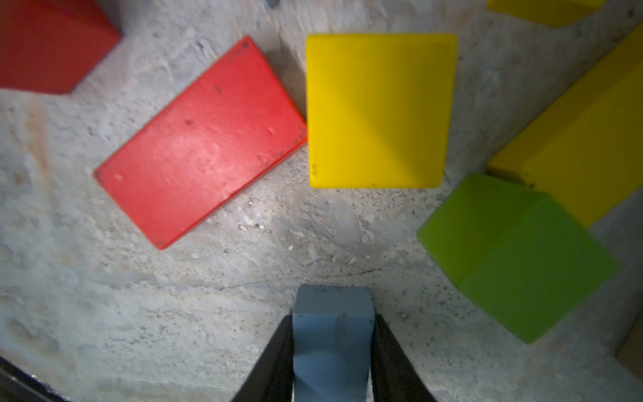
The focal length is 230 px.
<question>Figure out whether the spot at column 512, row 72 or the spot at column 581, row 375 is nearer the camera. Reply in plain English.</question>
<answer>Looks like the spot at column 512, row 72.</answer>
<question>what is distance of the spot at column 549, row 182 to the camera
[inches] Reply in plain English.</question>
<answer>Roughly 2.6 in from the viewpoint.</answer>
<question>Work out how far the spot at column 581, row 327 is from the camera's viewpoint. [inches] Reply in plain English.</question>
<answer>Around 3.9 in.</answer>
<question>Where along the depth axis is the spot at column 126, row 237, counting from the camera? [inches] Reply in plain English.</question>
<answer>Maybe 3.5 in.</answer>
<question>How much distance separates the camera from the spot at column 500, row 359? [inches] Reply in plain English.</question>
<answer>Estimated at 4.1 in.</answer>
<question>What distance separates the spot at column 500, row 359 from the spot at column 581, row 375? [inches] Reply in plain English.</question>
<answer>They're about 1.6 in apart.</answer>
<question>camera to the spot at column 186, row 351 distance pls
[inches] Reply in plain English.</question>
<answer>That's 4.1 in.</answer>
